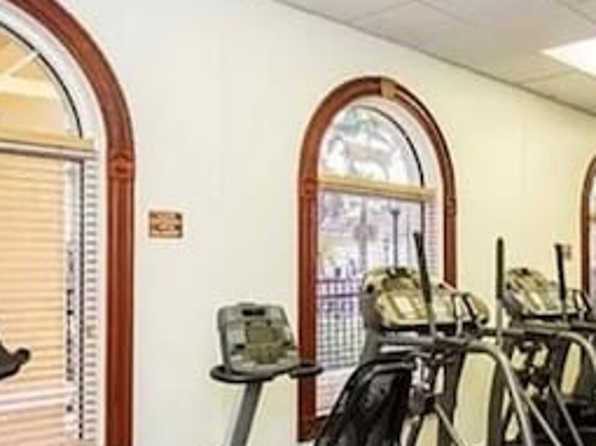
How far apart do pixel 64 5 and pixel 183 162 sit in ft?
2.77

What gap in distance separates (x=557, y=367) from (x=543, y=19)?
2.17m

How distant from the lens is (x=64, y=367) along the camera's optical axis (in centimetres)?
372

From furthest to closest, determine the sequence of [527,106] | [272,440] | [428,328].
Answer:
[527,106] > [272,440] > [428,328]

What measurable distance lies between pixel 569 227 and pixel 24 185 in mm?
4456

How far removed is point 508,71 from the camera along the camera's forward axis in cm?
567

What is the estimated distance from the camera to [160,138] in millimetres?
3977

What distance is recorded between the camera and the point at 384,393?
2.68m

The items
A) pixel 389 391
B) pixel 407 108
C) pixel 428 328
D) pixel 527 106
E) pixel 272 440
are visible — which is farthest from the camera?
pixel 527 106

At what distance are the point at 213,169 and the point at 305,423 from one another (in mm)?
1517

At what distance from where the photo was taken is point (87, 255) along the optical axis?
12.4 feet

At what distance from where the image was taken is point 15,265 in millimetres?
3590

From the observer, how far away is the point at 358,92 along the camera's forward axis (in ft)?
16.1

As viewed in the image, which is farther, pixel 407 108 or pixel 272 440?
pixel 407 108

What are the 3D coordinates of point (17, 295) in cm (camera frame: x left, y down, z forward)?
(118, 33, 359)

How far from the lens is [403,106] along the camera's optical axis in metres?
5.20

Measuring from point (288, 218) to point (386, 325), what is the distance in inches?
43.9

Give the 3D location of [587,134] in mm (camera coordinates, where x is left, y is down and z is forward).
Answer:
(-2635, -818, 6798)

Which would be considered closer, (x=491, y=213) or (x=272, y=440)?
(x=272, y=440)

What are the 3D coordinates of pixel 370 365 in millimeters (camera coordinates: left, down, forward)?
(-257, 502, 2683)

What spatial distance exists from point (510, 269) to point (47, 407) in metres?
3.06

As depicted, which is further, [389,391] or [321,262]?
[321,262]

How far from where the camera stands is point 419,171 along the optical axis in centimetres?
542
